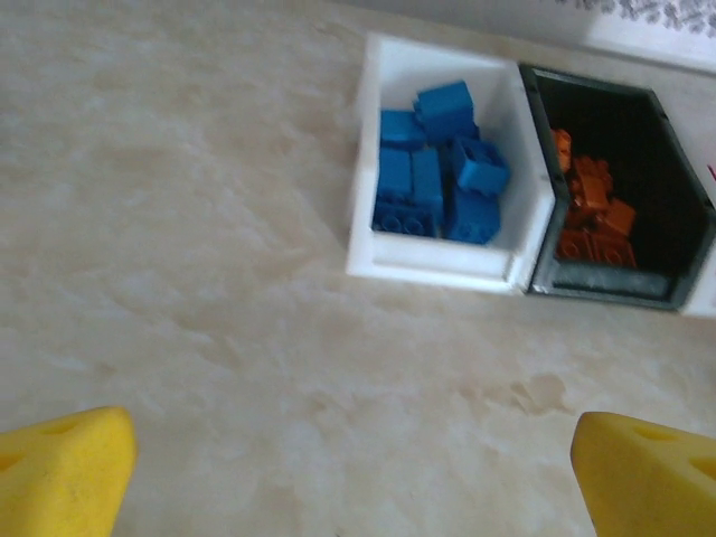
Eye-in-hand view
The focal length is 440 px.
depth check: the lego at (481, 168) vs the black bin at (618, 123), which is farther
Probably the black bin.

